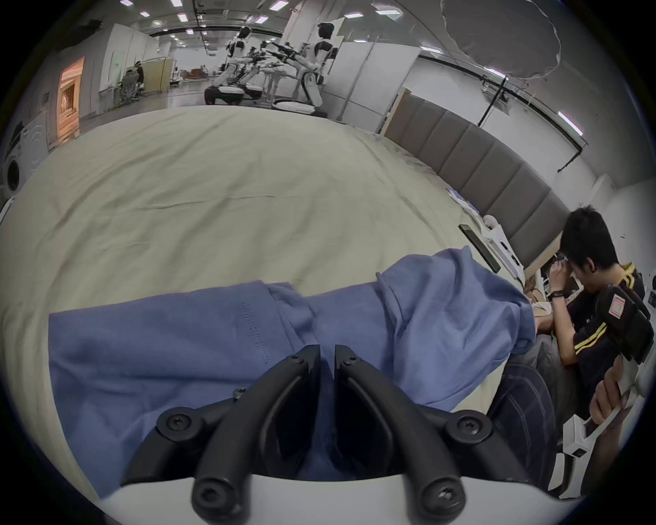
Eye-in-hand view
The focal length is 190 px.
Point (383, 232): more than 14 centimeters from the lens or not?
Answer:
Yes.
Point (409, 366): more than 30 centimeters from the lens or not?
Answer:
No.
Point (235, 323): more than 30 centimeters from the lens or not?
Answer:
No.
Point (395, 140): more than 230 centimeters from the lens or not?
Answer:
No.
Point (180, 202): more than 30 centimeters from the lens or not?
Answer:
No.
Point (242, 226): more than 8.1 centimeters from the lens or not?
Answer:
Yes.
